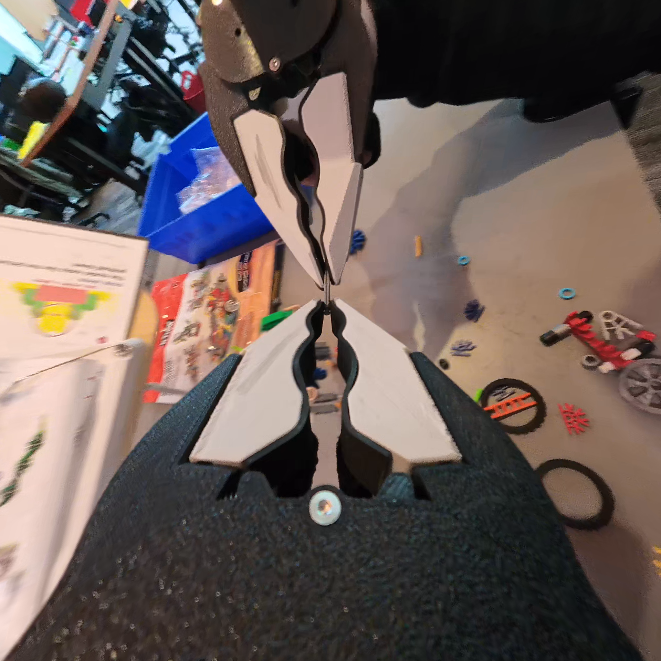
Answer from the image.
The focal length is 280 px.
Question: need distance the blue bin at (211, 219) to the spot at pixel (479, 242)
No need to be exact.
Answer: around 365 mm

Question: Give the 3D distance separating the spot at pixel (585, 174) and the spot at pixel (169, 237). No need to be exact.
Answer: around 535 mm

Question: The spot at pixel (10, 323) — depth? No need to be exact.
Answer: around 228 mm

Question: Between the spot at pixel (10, 323) and the spot at pixel (213, 62), how far is it? No need to be exact.
Answer: around 256 mm

